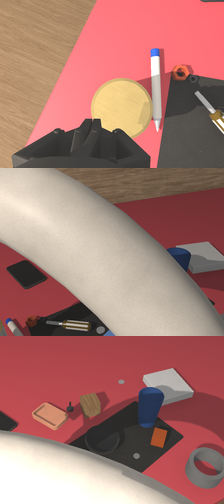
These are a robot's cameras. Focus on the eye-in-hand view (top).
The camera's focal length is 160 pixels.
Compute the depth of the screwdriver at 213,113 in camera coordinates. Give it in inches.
Roughly 11.0 inches from the viewpoint.
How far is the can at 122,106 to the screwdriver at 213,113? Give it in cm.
I'd say 18.5 centimetres.
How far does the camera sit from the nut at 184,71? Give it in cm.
About 29.6 centimetres.
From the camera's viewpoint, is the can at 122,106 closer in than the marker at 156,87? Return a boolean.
true
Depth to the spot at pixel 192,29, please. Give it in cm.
Maybe 31.2 centimetres.
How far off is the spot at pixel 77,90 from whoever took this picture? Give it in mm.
Approximately 305 millimetres.
